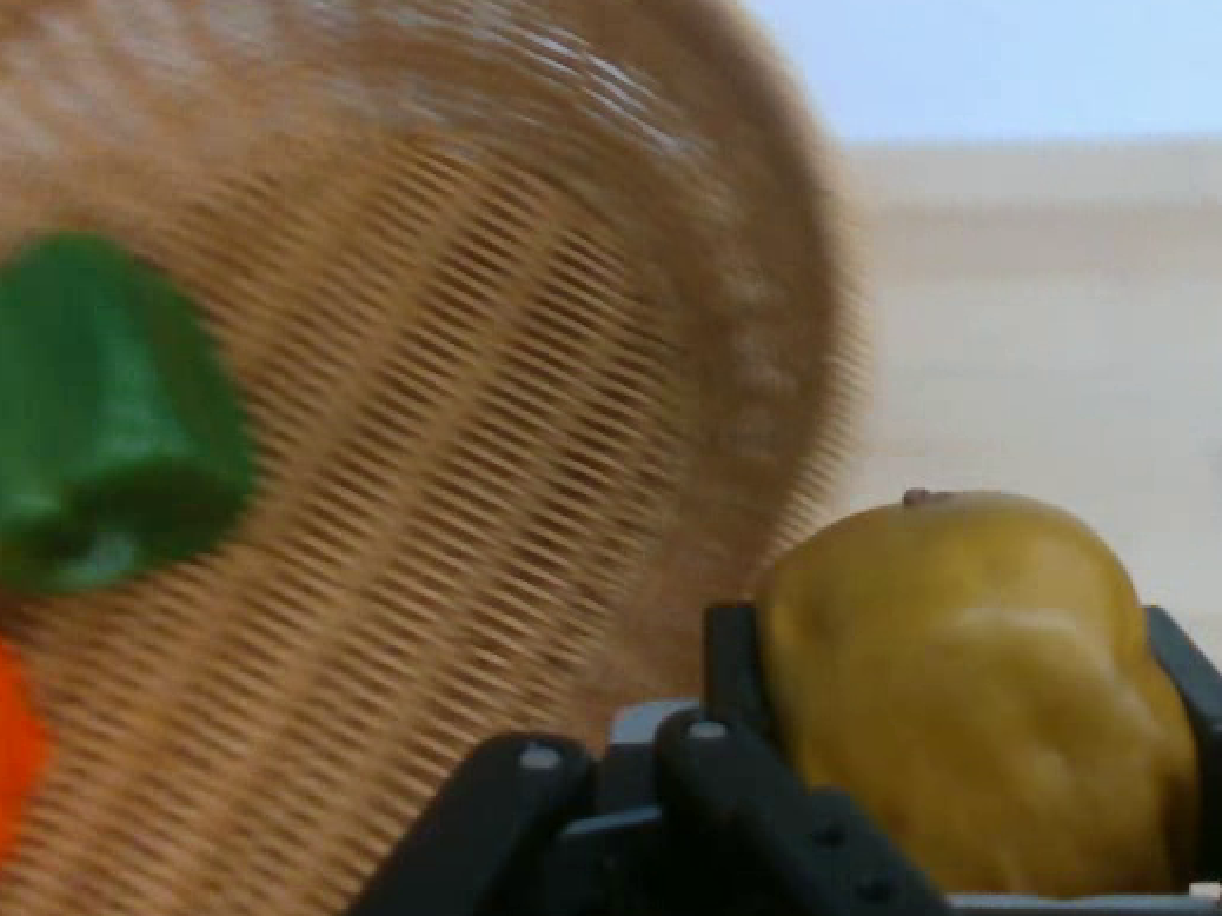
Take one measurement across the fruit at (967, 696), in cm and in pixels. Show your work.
True size ≈ 4.2 cm
Endpoints: (774, 707), (1171, 685)
Size in pixels = √((1171 − 774)² + (707 − 685)²) = 398 px
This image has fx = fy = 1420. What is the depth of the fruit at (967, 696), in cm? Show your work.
Depth = focal length × true size ÷ size in pixels = 1420 × 4.2 ÷ 398 = 15.0 cm
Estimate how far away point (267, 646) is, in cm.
38.2
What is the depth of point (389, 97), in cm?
42.6
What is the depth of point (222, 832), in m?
0.37
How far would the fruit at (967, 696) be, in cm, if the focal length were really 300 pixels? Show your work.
Depth = focal length × true size ÷ size in pixels = 300 × 4.2 ÷ 398 = 3.2 cm
